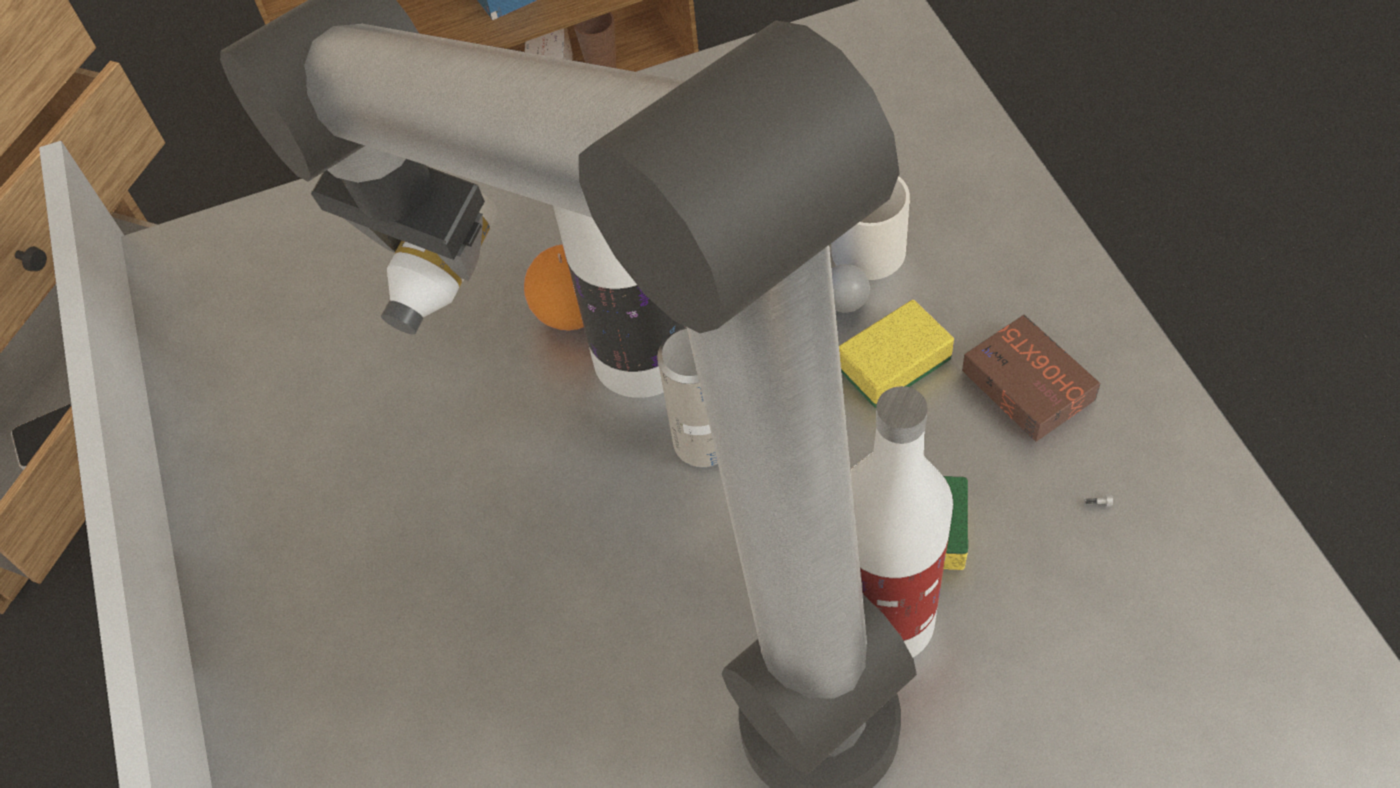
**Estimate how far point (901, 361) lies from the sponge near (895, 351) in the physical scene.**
Approximately 1.1 cm.

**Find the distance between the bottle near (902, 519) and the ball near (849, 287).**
About 36.6 cm.

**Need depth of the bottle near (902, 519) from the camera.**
86.4 cm, roughly.

